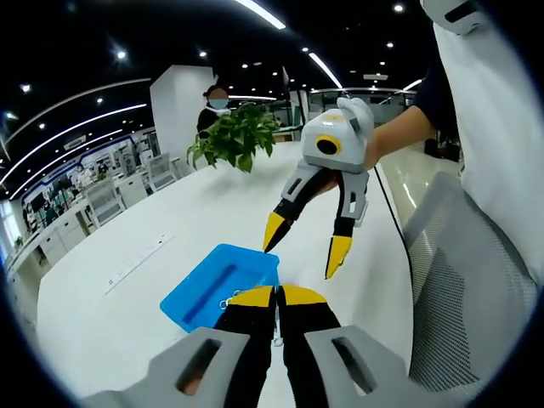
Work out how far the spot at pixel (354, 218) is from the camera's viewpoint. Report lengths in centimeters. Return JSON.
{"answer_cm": 18.0}
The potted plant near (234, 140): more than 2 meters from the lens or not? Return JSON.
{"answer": false}
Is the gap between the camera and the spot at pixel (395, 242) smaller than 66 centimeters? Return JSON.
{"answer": true}
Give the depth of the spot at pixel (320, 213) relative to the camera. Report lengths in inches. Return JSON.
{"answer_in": 18.3}
